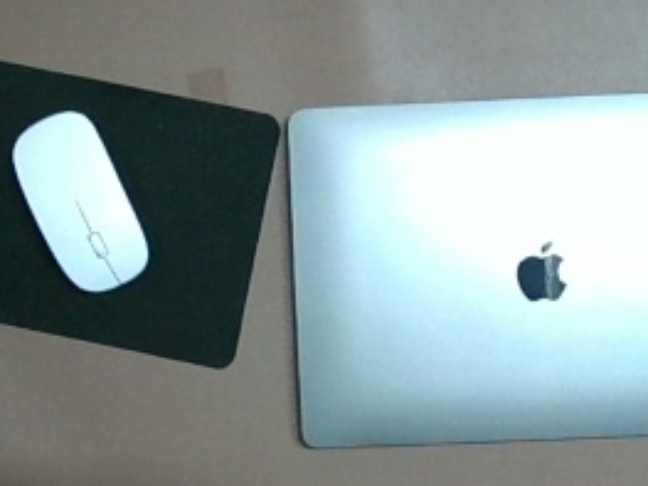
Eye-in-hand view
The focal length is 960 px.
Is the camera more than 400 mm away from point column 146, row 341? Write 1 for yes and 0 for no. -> 1
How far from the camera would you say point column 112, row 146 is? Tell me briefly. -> Estimated at 608 mm.
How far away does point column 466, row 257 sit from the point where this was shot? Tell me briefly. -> The depth is 599 mm.
